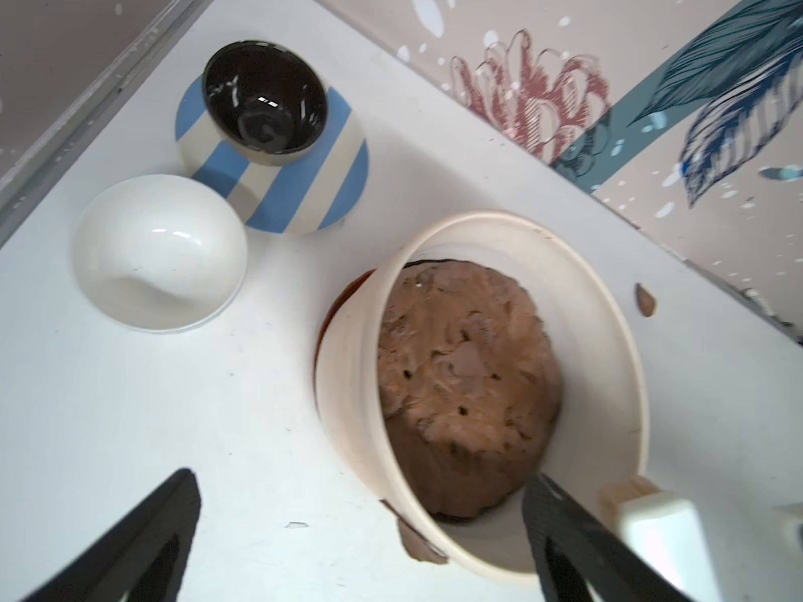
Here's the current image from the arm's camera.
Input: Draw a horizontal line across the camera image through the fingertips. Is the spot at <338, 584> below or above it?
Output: below
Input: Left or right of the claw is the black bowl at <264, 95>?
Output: left
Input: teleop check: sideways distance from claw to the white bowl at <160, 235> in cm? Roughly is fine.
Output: left by 18
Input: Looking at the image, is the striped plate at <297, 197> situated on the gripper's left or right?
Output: left
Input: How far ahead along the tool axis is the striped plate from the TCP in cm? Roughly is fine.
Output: 30
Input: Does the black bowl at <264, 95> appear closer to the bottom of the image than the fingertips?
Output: no
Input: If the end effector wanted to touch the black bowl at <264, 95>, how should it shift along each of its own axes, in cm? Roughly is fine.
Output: left by 10, up by 10 and forward by 33
